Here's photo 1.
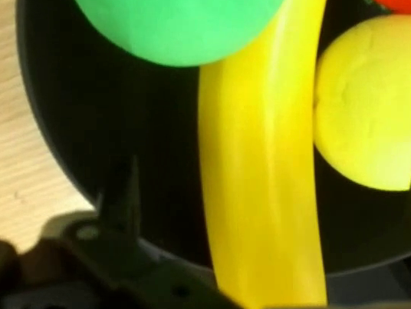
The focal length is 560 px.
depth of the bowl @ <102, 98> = 183mm
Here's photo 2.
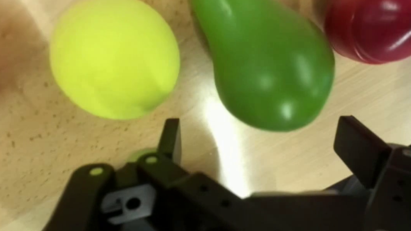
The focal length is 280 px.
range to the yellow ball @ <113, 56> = 120mm
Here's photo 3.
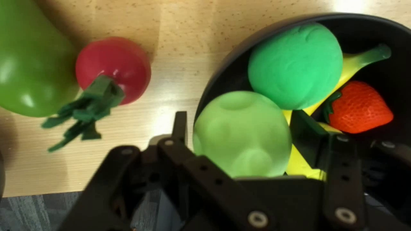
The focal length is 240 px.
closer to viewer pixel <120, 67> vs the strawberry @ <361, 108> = pixel <120, 67>
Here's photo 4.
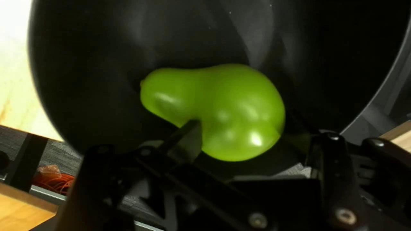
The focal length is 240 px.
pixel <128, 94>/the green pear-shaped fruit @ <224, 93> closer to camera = the green pear-shaped fruit @ <224, 93>
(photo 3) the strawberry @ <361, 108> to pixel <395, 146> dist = 88mm
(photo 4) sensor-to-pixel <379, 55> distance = 123mm
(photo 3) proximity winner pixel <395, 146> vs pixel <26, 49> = pixel <395, 146>
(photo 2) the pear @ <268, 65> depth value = 133mm
